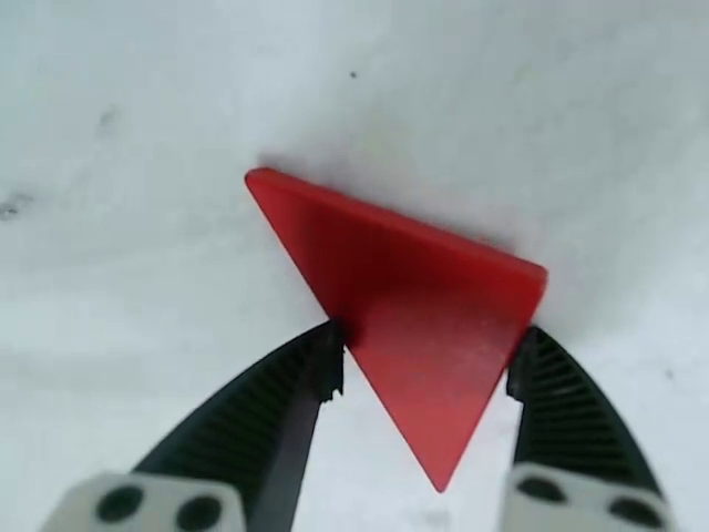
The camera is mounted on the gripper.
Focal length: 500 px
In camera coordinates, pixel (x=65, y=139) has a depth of 12.4 cm.
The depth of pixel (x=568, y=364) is 11.1 cm.
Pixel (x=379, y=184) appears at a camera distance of 11.2 cm.
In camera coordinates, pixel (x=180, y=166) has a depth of 12.2 cm.
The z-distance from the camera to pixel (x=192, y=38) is 10.2 cm.
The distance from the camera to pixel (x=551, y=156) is 9.9 cm.
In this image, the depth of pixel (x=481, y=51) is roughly 9.0 cm.
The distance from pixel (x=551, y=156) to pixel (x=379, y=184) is 3.6 cm.
